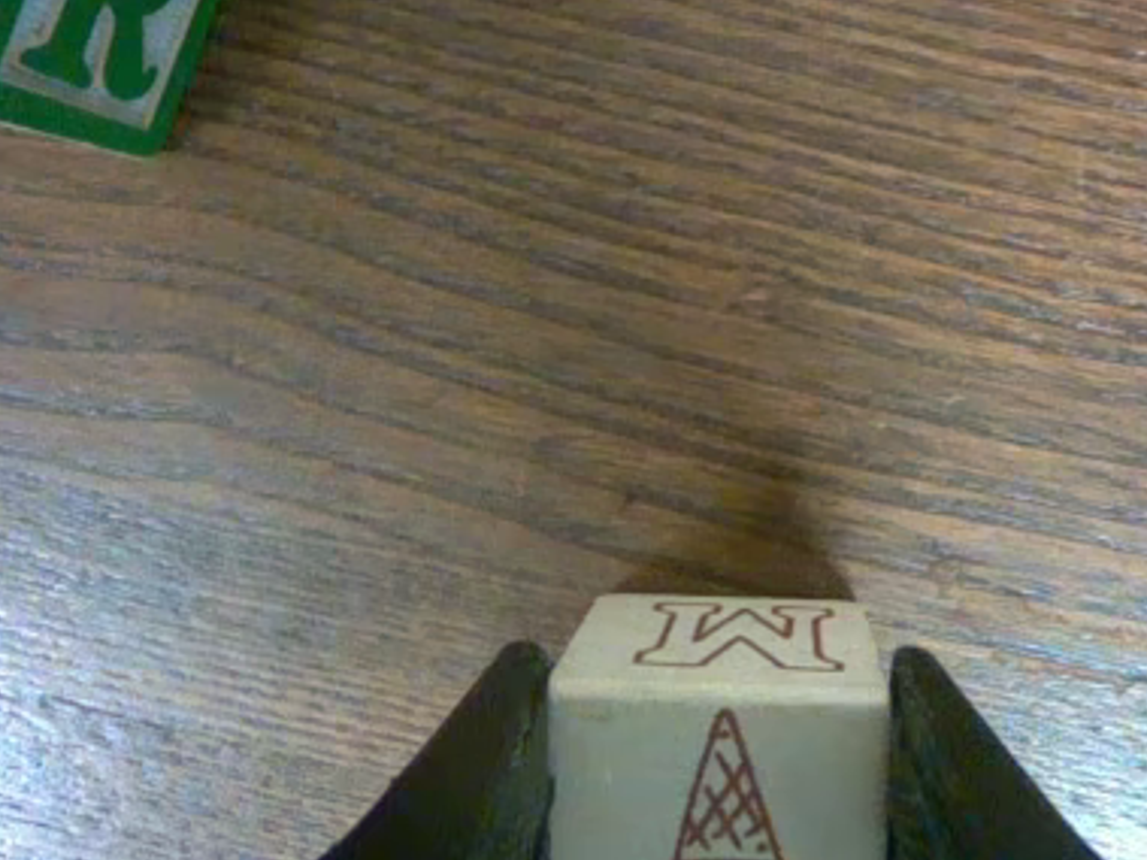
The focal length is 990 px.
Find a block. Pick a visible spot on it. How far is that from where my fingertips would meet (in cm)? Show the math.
Where the fingertips would meet: at (712, 699), depth ≈ 9.5 cm
Block: at (718, 701), depth ≈ 8.1 cm
Ahead = object depth - fingertip depth = 8.1 - 9.5 = -1.4 cm
Right of the fingertips ≈ 0.1 cm
Down from the fingertips ≈ -0.5 cm
Distance = sqrt(ahead^2 + right^2 + down^2) = sqrt((-1.4)^2 + 0.1^2 + (-0.5)^2) = 1.5 cm
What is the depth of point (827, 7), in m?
0.115
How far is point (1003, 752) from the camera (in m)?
0.071
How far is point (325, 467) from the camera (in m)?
0.118
